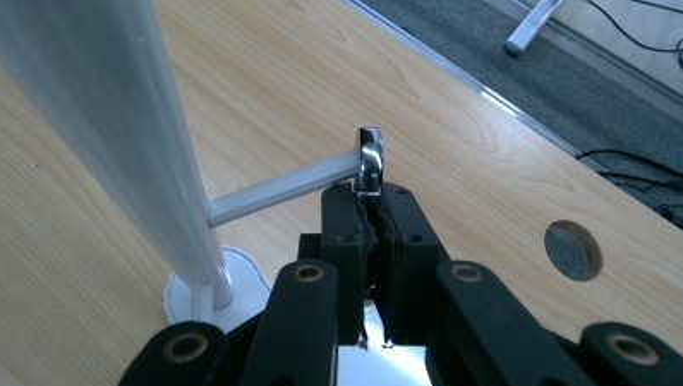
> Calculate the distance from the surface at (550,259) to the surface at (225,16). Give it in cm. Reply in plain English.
Straight line: 33.6 centimetres.
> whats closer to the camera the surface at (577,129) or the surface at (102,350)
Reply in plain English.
Should be the surface at (102,350).
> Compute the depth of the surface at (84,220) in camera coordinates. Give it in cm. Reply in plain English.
It's roughly 23.2 centimetres from the lens.
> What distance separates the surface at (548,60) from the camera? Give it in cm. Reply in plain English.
137.3 centimetres, roughly.
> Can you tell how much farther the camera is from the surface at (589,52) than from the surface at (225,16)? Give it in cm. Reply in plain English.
The surface at (589,52) is farther by 111.5 centimetres.
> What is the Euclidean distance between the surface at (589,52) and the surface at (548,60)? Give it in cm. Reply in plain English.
Looks like 21.2 centimetres.
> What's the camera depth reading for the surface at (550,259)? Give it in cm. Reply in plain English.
Its depth is about 28.8 centimetres.
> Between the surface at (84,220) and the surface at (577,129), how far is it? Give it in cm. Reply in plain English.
The distance is about 142.5 centimetres.
